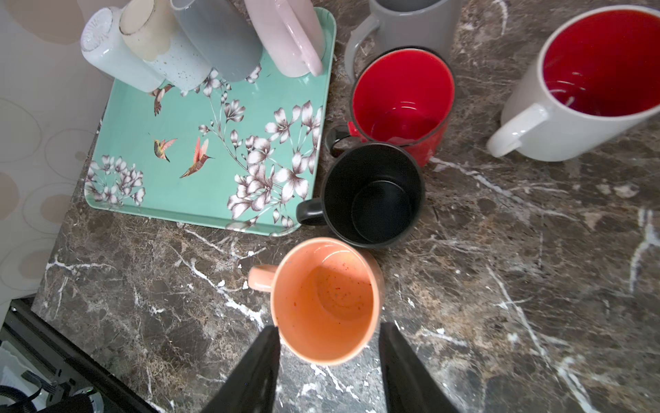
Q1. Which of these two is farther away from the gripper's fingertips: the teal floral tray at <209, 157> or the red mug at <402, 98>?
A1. teal floral tray

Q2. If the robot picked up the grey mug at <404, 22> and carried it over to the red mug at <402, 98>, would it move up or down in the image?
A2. down

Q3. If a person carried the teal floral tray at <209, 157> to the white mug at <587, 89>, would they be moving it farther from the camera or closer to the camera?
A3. closer

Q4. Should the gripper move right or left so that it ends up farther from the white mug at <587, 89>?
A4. left

